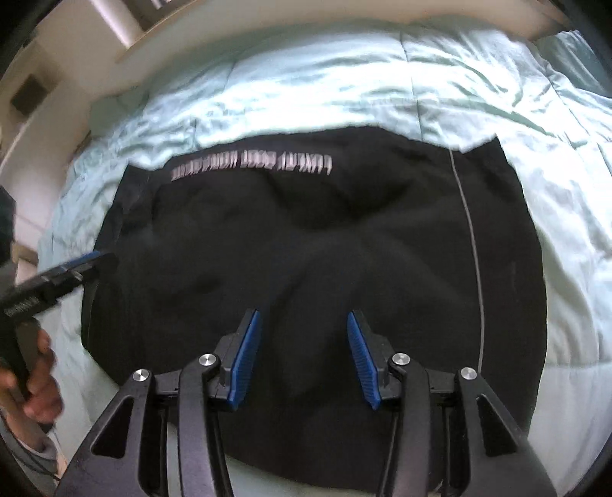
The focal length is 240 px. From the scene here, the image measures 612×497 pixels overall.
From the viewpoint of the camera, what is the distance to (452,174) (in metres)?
0.160

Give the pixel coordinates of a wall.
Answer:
(46, 107)

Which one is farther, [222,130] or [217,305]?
[222,130]

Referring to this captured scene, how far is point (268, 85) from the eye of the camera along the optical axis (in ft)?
1.091

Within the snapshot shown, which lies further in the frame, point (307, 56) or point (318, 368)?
point (307, 56)

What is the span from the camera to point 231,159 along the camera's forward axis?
0.577 ft

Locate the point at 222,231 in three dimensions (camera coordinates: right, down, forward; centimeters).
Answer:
(-5.8, -1.5, 15.6)

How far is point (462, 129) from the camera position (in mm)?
210

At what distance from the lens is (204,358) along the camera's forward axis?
7.5 centimetres

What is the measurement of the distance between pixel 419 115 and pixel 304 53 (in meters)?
0.273

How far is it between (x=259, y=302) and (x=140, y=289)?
114 millimetres

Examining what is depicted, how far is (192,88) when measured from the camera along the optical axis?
396 mm

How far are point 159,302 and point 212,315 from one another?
53 millimetres

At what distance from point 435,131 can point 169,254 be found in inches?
12.13

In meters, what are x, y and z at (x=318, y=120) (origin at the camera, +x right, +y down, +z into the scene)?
(0.016, -0.176, 0.275)

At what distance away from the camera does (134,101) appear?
49.5 cm

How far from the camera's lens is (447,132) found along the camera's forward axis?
0.217 meters

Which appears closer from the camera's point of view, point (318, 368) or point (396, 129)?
point (318, 368)
